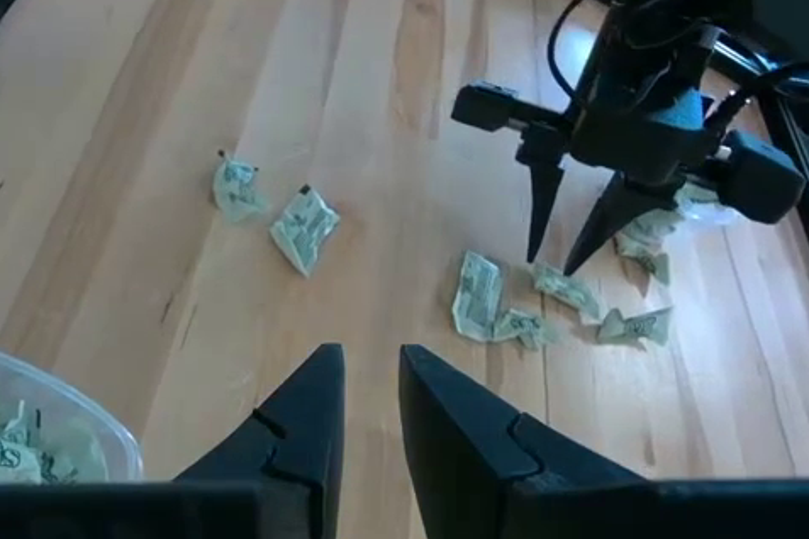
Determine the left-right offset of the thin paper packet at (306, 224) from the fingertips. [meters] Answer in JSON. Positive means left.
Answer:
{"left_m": 0.025}
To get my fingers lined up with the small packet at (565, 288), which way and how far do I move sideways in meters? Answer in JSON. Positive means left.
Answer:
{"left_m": -0.149}
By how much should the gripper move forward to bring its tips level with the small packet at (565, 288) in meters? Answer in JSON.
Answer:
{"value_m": 0.255}
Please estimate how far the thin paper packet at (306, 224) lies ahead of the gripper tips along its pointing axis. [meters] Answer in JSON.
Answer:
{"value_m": 0.212}
